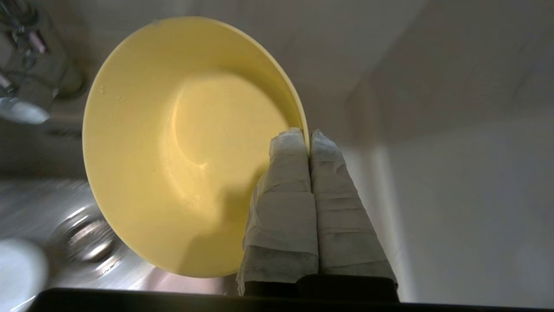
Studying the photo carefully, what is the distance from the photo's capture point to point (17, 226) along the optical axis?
1.498ft

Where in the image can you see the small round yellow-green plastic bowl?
[181, 147]

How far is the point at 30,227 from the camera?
0.46m

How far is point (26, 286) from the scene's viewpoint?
42.3cm

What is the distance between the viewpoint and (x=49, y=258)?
0.45m

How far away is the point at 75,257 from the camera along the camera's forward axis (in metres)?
0.45

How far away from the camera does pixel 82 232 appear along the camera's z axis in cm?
46.5

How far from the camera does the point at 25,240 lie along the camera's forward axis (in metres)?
0.45

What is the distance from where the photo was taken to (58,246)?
454 mm
